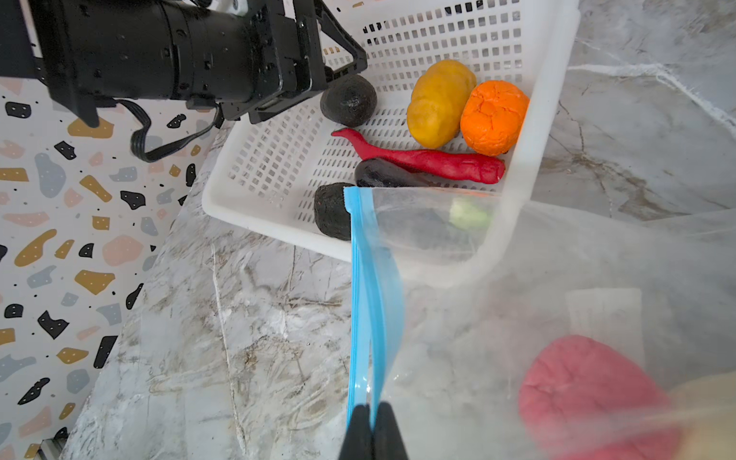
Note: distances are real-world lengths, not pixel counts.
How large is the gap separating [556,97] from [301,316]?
0.311 meters

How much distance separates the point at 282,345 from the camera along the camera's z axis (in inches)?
14.52

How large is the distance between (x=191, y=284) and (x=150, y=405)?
160mm

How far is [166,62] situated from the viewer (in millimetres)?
196

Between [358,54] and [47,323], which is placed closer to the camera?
[358,54]

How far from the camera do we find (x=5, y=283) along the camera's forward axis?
500 millimetres

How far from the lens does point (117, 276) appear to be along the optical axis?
0.609m

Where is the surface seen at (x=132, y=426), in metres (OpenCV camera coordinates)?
(-0.324, 0.254, 0.443)

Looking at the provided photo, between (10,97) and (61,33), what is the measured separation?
514 millimetres

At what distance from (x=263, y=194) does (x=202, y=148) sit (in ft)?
1.275

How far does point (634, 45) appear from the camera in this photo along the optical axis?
0.997 feet

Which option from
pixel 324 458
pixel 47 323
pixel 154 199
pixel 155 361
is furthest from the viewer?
pixel 154 199

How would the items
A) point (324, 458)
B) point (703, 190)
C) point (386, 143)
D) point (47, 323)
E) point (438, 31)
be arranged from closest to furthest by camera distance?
point (703, 190), point (324, 458), point (438, 31), point (386, 143), point (47, 323)

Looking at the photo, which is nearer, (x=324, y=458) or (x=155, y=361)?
(x=324, y=458)

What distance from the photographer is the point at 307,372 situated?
1.110 ft

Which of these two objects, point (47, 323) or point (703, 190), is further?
point (47, 323)

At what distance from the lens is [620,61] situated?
30.4 centimetres

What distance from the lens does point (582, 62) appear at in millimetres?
324

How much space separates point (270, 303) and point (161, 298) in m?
0.252

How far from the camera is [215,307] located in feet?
1.496

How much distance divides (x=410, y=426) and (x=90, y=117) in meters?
0.299

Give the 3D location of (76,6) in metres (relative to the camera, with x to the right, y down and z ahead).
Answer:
(-0.145, -0.104, 0.165)

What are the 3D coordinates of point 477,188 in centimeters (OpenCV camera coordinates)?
(11.0, -3.9, 32.2)
